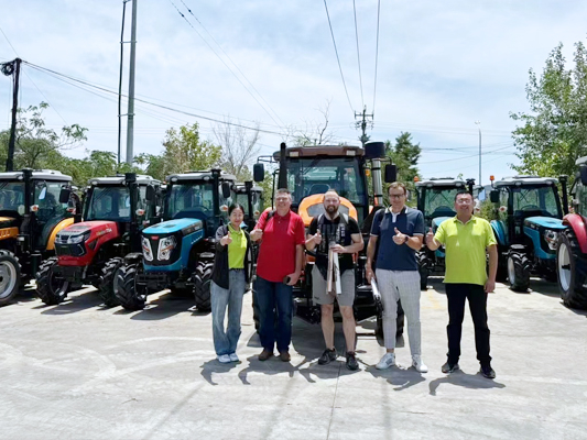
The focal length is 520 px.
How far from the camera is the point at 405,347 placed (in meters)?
6.57

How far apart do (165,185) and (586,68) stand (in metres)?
16.2

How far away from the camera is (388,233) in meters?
5.46

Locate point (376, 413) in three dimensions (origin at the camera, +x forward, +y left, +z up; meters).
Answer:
(4.29, -0.68, -1.59)

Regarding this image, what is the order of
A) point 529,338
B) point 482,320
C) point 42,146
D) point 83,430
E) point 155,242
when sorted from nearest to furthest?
point 83,430
point 482,320
point 529,338
point 155,242
point 42,146

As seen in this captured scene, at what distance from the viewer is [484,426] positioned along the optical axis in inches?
159

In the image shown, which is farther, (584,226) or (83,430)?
(584,226)

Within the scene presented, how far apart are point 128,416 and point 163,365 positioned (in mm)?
1489

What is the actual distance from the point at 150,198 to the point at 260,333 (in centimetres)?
537

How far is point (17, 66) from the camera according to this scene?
19366mm

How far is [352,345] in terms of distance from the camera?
18.4ft

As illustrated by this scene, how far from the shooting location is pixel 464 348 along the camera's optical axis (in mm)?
6474

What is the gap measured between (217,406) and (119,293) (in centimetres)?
497

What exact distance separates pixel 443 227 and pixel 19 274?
8.04 m

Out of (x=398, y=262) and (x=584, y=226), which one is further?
(x=584, y=226)

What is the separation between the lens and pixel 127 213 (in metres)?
10.7

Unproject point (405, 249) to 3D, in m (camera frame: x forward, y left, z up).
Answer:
(5.41, -1.16, -0.30)

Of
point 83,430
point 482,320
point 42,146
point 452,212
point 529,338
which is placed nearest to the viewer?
point 83,430

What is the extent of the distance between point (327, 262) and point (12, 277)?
706 centimetres

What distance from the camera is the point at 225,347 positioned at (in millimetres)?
5824

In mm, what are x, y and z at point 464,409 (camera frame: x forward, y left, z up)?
(4373, -1424, -1586)

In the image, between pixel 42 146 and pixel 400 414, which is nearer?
pixel 400 414

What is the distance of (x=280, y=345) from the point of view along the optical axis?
5.83m
